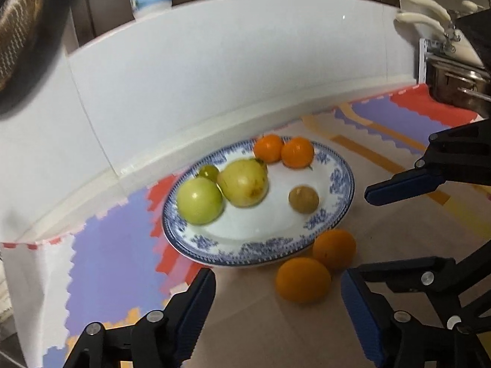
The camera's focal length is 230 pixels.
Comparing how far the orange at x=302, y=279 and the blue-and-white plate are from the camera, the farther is the blue-and-white plate.
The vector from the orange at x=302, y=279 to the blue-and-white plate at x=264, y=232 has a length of 7.6cm.
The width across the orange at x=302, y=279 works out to 3.7cm.
